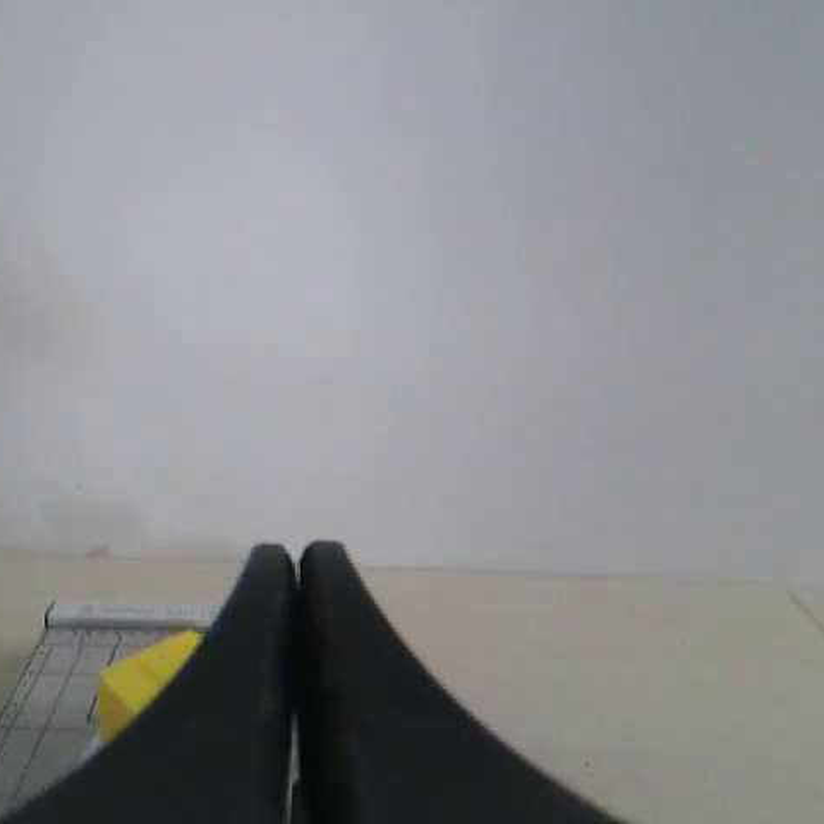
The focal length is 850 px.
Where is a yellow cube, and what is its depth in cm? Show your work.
Position in the image: (131, 682)
Opposite edges: (98, 714), (183, 632)
Apparent size = √((183 - 98)² + (714 - 632)²) = 118 px
Real size ≈ 6.6 cm
Distance = focal length × real size / apparent size = 850 × 6.6 / 118 = 47.5 cm
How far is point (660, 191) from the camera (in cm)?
63.9
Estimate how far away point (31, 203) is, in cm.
67.2
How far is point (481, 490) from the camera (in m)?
0.728
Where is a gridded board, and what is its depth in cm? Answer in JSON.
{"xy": [43, 730], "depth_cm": 50.8}
